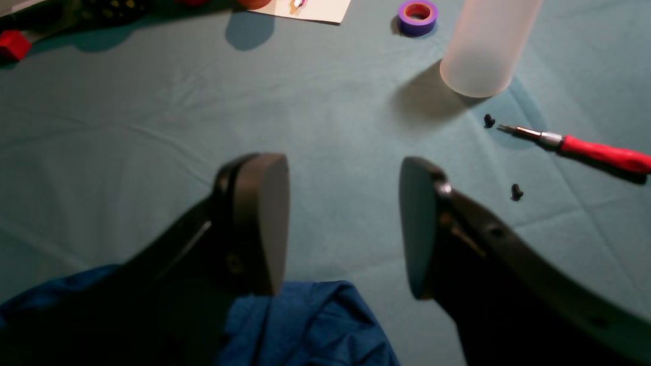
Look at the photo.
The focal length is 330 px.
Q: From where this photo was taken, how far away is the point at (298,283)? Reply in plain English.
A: It's roughly 25.5 centimeters from the lens.
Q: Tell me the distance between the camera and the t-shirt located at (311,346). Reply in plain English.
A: Around 23.4 centimeters.
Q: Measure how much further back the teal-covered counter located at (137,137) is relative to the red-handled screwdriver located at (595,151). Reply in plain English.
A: Roughly 8.0 centimeters farther from the camera.
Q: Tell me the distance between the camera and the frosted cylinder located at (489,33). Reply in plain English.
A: Close to 31.2 centimeters.
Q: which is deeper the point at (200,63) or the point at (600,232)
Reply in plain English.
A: The point at (200,63) is further.
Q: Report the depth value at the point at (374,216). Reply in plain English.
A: About 31.1 centimeters from the camera.
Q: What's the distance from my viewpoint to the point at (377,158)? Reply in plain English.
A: 34.1 centimeters from the camera.
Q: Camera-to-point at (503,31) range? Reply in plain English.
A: Close to 30.5 centimeters.
